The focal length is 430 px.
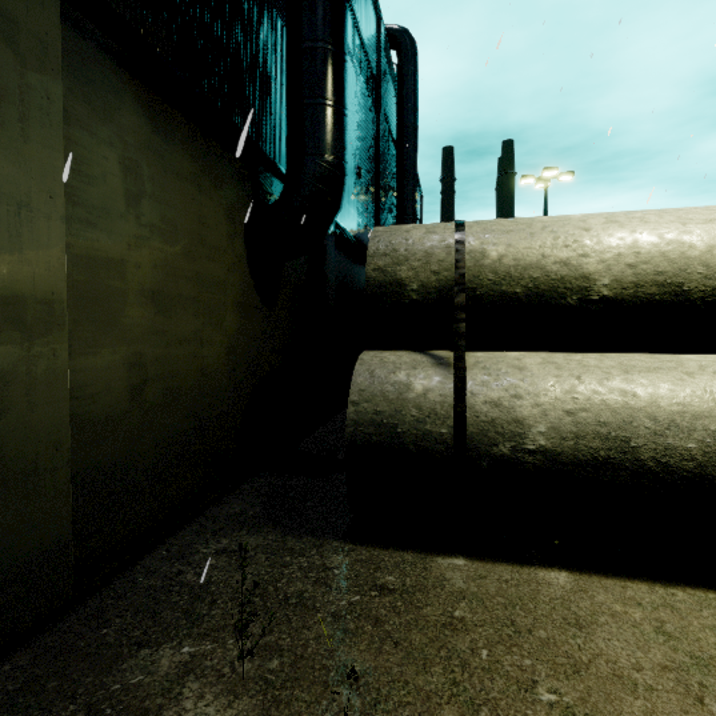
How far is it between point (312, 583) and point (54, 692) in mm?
1912

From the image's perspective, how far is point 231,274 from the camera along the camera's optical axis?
624cm

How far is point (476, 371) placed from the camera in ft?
15.2

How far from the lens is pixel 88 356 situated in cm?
377

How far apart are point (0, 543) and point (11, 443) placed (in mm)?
677

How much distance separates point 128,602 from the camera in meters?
3.51

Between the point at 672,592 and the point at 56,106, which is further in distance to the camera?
the point at 672,592

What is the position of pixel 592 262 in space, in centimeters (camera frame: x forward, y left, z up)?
(486, -261, 109)

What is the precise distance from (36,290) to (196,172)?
9.72ft

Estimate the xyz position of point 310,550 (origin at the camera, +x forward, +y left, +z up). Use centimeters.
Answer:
(440, 50, -194)

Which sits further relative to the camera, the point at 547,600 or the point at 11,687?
the point at 547,600

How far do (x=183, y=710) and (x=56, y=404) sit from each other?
2278mm

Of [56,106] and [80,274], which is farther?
[80,274]

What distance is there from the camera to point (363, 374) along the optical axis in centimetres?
482

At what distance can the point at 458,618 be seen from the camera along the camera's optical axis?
3445 mm

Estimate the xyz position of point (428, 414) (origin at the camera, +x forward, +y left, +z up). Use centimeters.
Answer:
(442, -71, -56)

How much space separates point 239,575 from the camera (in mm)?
3927

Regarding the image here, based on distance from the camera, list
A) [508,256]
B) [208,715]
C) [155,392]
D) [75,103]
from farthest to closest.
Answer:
[508,256] > [155,392] > [75,103] > [208,715]

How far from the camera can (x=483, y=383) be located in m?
4.50

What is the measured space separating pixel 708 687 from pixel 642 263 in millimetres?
3736

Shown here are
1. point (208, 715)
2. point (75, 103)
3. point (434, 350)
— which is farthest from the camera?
point (434, 350)

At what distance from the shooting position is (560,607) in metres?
3.62

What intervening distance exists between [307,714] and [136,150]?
5.00m
